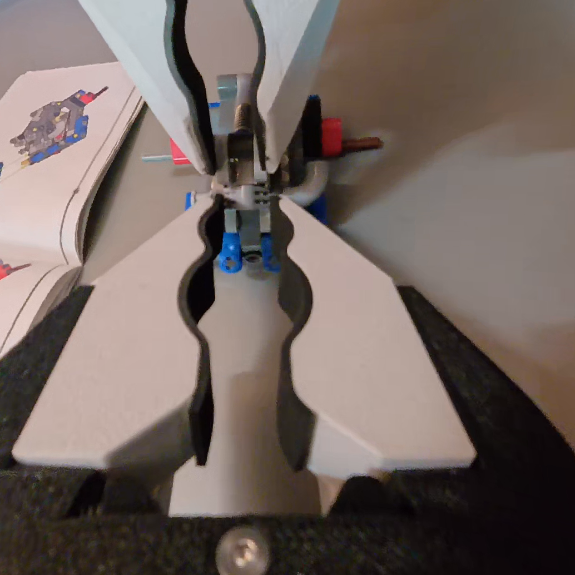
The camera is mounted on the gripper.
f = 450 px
**What's the depth to the model @ <242, 176>? Round it. Answer in a sentence.**
Seen from the camera, the model @ <242, 176> lies at a depth of 0.14 m.

**Now find how far the model @ <242, 176> is from the table @ <523, 118>. Round it. Answer in a sentence.**
The distance from the table @ <523, 118> to the model @ <242, 176> is 0.12 m.

**does pixel <406, 212> sit closer to the lens than pixel <62, 391> does**
No.

**Pixel <207, 504> vs the table @ <523, 118>: is the first one nearer the camera?**
Yes.

**Is the camera closer to pixel <16, 36> than to pixel <117, 12>?**
No.

